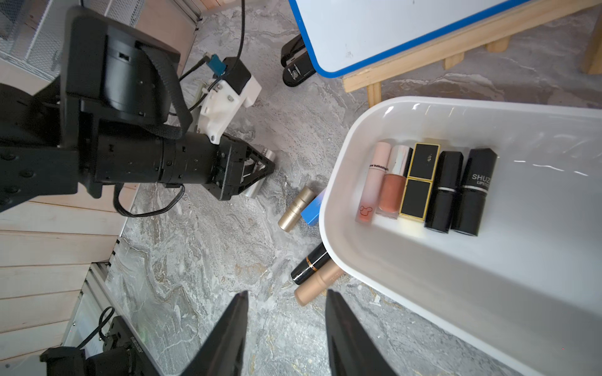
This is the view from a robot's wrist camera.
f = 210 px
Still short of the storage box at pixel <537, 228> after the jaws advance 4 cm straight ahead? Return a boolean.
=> True
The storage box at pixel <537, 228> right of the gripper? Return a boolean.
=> True
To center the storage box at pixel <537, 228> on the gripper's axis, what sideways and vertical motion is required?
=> Right 20.6 cm and down 2.3 cm
